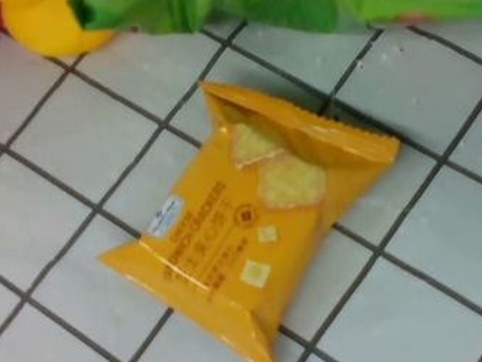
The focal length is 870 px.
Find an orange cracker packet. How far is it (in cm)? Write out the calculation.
Position in the image: (226, 249)
Endpoints: (186, 315), (302, 110)
Size in pixels = sqrt((302 - 186)**2 + (315 - 110)**2) = 236 px
Real size ~ 7.6 cm
Distance = focal length * real size / size in pixels = 870 * 7.6 / 236 = 28.0 cm
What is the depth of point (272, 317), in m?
0.271
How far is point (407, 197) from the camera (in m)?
0.293
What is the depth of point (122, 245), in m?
0.280
